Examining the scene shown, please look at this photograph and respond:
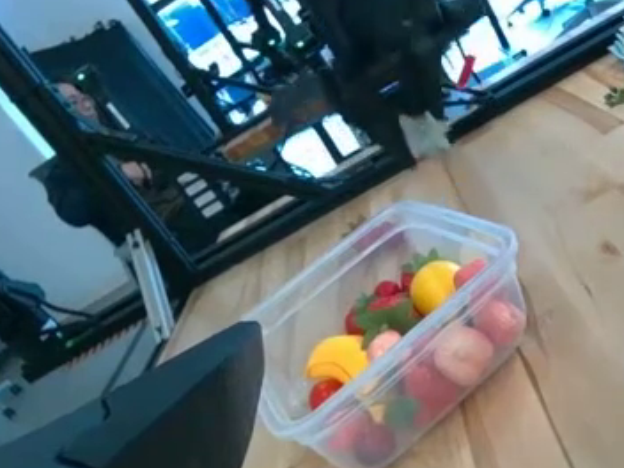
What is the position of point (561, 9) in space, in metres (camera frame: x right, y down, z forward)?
(1.519, -1.380, 3.338)

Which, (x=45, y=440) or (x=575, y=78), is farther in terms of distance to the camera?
(x=575, y=78)

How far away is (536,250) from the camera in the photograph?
0.40 meters

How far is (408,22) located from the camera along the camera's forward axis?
42.7 cm

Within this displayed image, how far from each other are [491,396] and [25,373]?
2.498 ft

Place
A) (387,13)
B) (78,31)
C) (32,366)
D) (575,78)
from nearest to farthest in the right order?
(387,13) → (575,78) → (32,366) → (78,31)

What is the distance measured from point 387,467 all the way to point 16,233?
12.939 feet

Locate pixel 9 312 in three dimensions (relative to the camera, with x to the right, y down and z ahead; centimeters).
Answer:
(-40.8, 10.9, 86.4)

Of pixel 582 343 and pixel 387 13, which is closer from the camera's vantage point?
pixel 582 343

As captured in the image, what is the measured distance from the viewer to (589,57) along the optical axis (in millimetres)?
653

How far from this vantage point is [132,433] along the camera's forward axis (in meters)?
0.07

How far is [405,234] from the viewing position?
445mm

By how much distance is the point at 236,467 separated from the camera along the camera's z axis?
0.10 metres

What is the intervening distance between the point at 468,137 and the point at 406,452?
457 mm

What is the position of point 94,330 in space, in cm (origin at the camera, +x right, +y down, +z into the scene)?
(-29.8, 13.6, 86.4)

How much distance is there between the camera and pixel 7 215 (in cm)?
379.3

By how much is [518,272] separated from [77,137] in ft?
1.82

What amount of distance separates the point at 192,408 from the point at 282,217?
27.75 inches

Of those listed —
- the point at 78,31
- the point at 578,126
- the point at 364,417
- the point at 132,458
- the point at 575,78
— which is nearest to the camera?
the point at 132,458

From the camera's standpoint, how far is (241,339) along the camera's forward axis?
0.10 m

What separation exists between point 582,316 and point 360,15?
0.866 ft

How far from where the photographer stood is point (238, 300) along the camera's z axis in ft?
2.23

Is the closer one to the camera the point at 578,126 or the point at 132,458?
the point at 132,458
